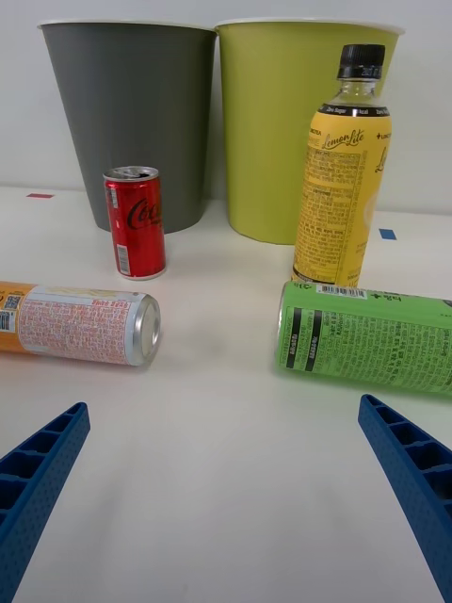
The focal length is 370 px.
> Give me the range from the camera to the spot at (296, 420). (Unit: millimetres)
Looks like 236 millimetres.
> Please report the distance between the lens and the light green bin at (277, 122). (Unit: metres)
I'd say 0.383 metres.
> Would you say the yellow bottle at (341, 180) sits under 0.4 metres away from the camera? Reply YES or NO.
YES
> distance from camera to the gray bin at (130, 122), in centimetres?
Approximately 40.3 centimetres.
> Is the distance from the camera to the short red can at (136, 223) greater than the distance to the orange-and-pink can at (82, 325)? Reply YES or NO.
YES
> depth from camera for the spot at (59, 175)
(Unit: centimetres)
Somewhere near 64.4 centimetres.
